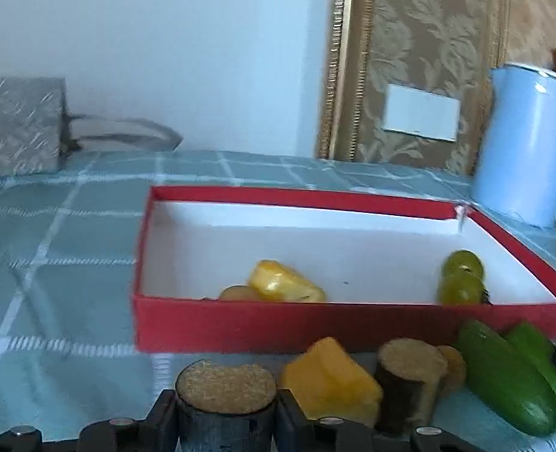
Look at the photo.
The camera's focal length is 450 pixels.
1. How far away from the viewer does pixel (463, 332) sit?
approx. 22.5cm
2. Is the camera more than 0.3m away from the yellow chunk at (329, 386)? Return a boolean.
false
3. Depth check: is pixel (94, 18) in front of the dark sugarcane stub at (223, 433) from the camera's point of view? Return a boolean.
false
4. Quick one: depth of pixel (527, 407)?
approx. 18.4cm
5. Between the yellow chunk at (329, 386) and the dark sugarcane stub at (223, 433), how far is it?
approx. 6.7cm
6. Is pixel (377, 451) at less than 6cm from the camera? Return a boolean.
false
